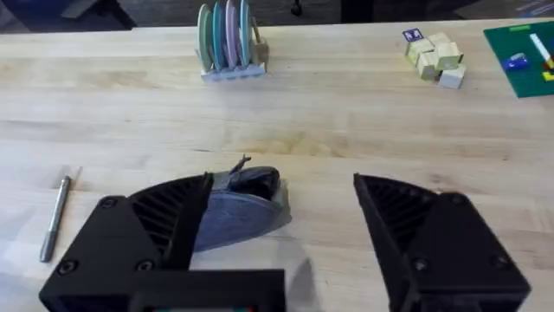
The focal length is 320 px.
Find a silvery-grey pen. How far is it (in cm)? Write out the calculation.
Position in the image: (47, 250)
Opposite edges: (43, 262), (69, 177)
Span in the image = sqrt((69 - 43)**2 + (262 - 177)**2) = 89 px
True span ~ 13.9 cm
Depth = focal length * true span / span in the image = 320 * 13.9 / 89 = 50.0 cm
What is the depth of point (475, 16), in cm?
155.3
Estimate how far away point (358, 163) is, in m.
0.48
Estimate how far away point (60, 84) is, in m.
0.68
